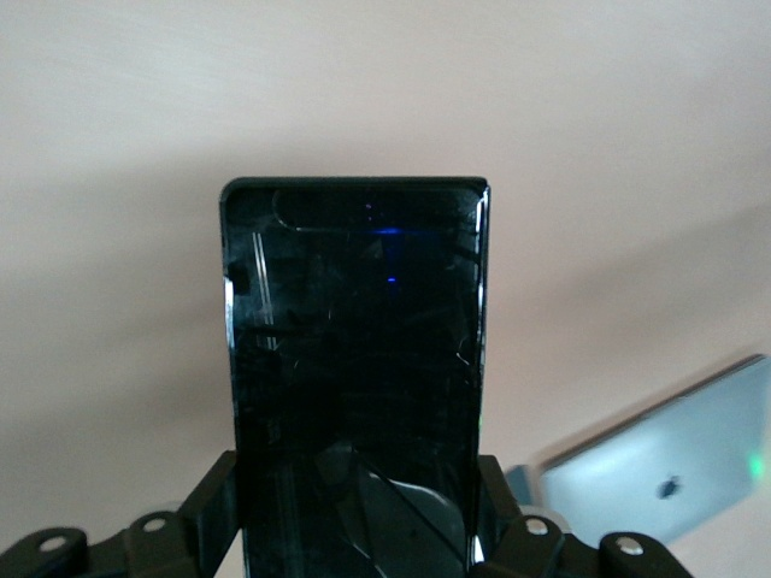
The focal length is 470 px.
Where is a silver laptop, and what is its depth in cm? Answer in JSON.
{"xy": [683, 460], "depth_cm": 50.4}
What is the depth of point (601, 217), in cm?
37.3
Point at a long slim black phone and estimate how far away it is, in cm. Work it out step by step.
Position in the image: (354, 276)
Endpoints: (231, 378), (481, 378)
Size in pixels = 481 - 231 = 250 px
Real size ≈ 6.7 cm
Distance = focal length * real size / size in pixels = 470 * 6.7 / 250 = 12.6 cm
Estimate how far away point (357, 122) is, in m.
0.283
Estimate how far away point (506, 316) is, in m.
0.371
